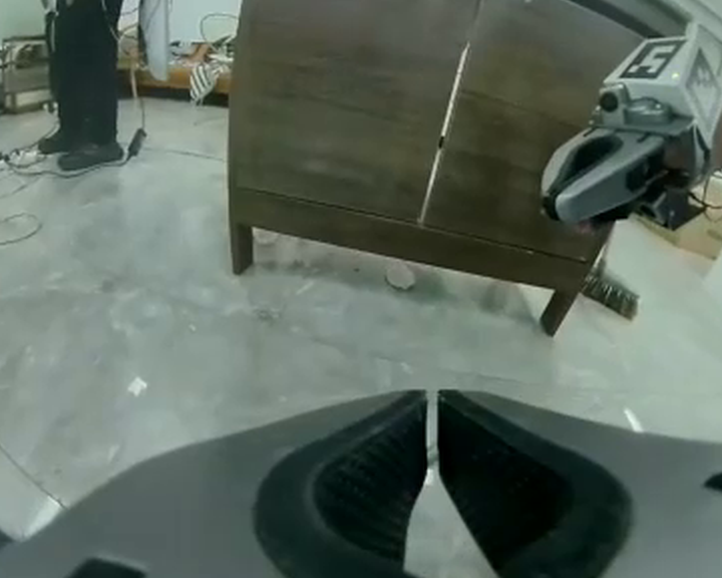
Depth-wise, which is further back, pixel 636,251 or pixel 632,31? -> pixel 636,251
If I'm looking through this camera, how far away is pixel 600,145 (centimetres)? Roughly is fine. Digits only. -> 18
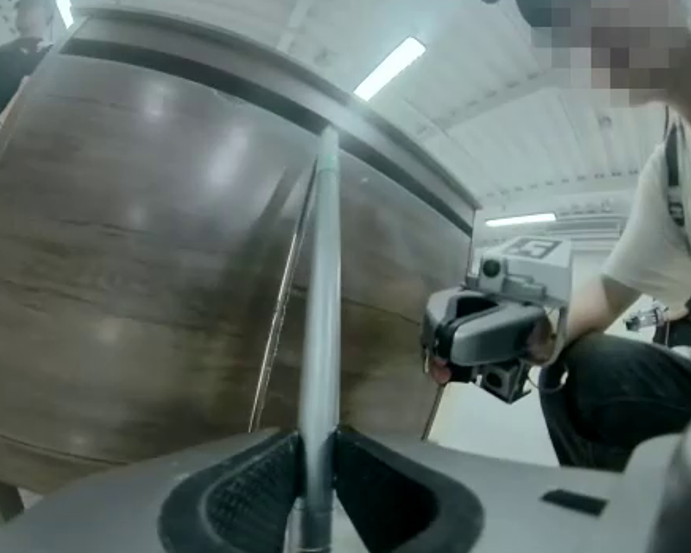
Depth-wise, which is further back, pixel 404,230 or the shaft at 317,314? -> pixel 404,230
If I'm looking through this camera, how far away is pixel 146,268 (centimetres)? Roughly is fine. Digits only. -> 19
